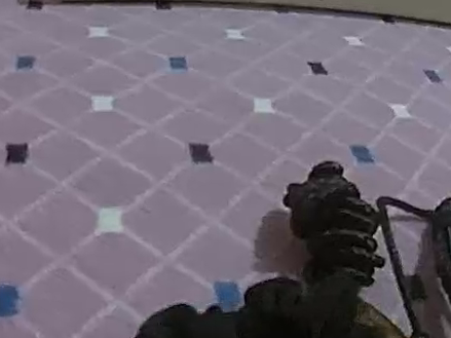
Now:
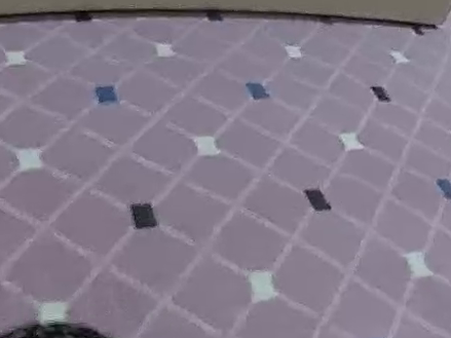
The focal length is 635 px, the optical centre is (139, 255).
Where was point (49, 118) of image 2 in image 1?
[401, 86]
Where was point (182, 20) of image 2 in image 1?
out of view
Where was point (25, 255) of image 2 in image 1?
[423, 173]
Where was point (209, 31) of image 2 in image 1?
out of view
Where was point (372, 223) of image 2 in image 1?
out of view
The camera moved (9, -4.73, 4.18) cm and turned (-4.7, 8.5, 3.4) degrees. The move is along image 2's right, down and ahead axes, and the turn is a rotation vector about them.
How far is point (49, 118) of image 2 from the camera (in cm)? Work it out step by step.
Same point in image 1: (401, 86)
Lens distortion: too large to triangulate
Depth by eye ≈ 18.8 cm
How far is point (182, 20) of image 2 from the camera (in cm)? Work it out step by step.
Same point in image 1: out of view, so can't triangulate
Depth by eye ≈ 23.3 cm
